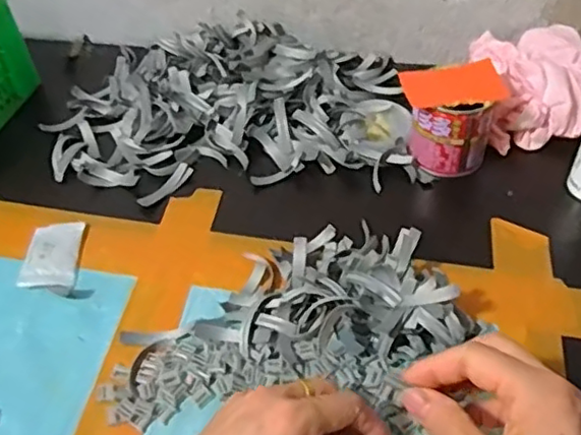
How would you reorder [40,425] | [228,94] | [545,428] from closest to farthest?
1. [545,428]
2. [40,425]
3. [228,94]

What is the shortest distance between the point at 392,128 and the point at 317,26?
6.01 inches

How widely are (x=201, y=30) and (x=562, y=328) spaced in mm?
434

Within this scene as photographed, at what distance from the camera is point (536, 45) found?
59.2 centimetres

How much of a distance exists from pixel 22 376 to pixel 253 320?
15.9 centimetres

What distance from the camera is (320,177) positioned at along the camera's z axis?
55.2 cm

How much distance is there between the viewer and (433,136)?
1.699 ft

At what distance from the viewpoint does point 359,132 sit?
1.854ft

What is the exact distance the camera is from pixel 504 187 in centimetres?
54.4

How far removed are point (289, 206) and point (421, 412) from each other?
24.3 centimetres

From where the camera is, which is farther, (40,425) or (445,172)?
(445,172)

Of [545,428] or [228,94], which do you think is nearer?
[545,428]

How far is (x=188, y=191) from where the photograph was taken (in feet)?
1.791

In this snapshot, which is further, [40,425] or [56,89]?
[56,89]

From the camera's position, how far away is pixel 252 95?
582 millimetres

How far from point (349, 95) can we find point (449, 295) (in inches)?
9.85

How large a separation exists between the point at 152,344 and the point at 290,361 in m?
0.096

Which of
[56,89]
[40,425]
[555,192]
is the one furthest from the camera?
[56,89]

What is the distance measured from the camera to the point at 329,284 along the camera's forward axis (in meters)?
0.444

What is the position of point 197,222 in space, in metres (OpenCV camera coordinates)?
(-0.076, 0.004, 0.522)

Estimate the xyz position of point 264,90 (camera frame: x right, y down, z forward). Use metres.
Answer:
(-0.024, -0.116, 0.583)

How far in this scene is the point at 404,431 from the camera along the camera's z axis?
389 mm

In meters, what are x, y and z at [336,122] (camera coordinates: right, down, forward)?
(0.041, -0.086, 0.574)
